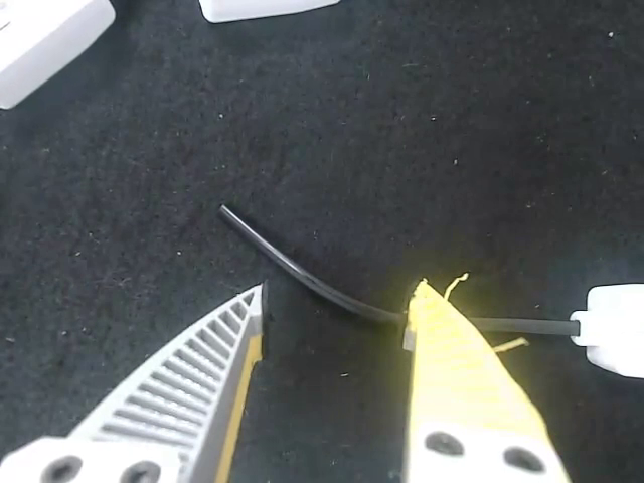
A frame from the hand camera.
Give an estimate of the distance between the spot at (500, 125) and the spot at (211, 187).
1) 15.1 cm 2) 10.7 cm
2
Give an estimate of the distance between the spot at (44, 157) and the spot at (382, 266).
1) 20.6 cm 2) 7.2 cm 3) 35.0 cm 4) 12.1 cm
4
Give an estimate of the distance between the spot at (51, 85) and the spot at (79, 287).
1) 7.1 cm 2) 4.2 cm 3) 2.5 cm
1
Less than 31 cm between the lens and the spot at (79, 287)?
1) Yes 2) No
1
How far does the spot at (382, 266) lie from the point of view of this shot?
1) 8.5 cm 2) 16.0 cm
2
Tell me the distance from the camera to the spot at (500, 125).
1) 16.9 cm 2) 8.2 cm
1
